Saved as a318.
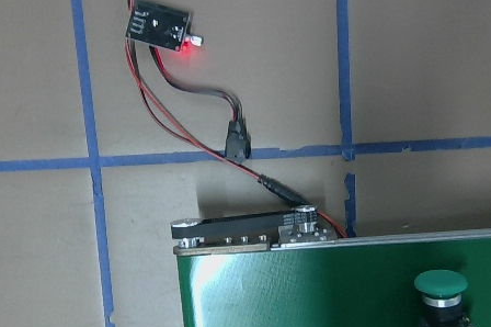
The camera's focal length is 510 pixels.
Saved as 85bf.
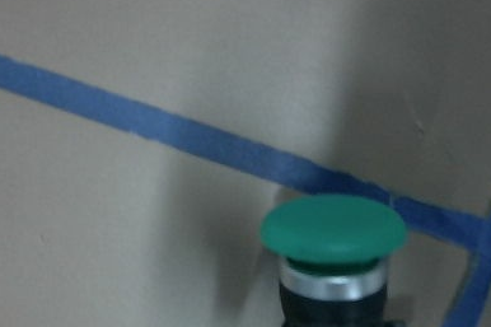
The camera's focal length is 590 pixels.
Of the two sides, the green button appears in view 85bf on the right.
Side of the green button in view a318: right.
